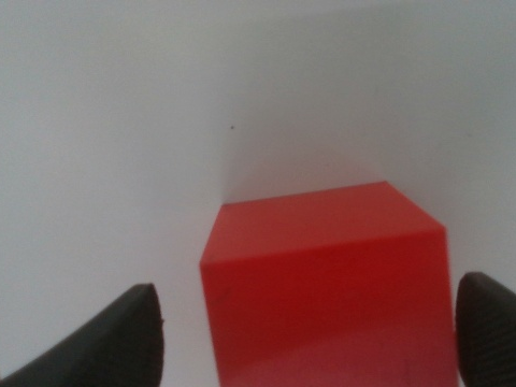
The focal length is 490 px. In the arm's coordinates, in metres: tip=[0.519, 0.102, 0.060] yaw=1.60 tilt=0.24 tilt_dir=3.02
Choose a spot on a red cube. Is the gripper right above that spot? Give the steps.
Red cube: at (326, 277)
Going straight down, the gripper lands at: (317, 313)
Error right in the picture ≈ 0.001 m
Error up in the picture ≈ 0.014 m
Picture right, in the arm's axes = (cos(yaw), sin(yaw)) = (cos(1.60), sin(1.60)) = (-0.029, 1.000)
Picture up, in the arm's axes = (-sin(yaw), cos(yaw)) = (-1.000, -0.029)
Move = error right * picture right + error up * picture up = 0.001 * (-0.029, 1.000) + 0.014 * (-1.000, -0.029) = (-0.014, 0.001) m
New position = tip + move = (0.519, 0.102) + (-0.014, 0.001) = (0.505, 0.103) m
Length of the move = sqrt((-0.014)^2 + 0.001^2) = 0.014 m
Lined up (within 0.02 m)? 0.014 < 0.02, so yes
